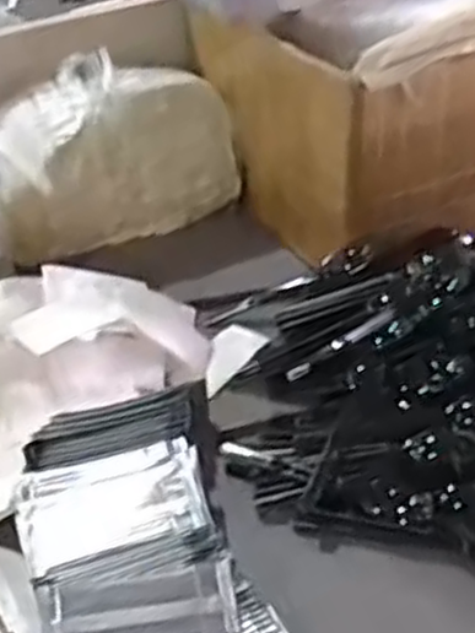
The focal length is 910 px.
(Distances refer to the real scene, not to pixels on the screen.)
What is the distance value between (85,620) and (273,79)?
1.635ft

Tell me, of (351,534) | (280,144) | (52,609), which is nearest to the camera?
(52,609)

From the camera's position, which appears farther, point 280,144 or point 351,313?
point 280,144

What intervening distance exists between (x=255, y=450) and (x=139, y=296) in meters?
0.194

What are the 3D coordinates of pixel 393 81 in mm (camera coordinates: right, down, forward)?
(127, -191, 746)

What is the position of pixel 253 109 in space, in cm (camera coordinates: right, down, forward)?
(1.6, -20.1, 89.5)

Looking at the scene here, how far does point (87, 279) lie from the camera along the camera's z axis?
79.8 cm

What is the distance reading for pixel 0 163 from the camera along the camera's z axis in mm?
885

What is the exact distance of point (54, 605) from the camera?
568 mm

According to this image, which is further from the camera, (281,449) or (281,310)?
(281,310)

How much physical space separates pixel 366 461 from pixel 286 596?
4.75 inches

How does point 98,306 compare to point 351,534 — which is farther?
point 98,306

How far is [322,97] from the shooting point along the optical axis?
0.779 meters

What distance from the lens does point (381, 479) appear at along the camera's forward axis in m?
0.645

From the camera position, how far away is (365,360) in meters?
0.731

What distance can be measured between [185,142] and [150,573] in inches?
19.38

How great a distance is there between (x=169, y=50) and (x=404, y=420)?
53.4 centimetres

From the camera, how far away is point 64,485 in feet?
2.228

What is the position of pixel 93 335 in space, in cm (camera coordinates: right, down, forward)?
(-11.5, 1.6, 73.4)

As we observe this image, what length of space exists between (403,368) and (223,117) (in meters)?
0.365

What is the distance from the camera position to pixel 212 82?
940 millimetres

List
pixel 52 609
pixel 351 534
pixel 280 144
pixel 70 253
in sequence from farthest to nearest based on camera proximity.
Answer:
pixel 70 253, pixel 280 144, pixel 351 534, pixel 52 609

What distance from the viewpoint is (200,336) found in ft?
2.700
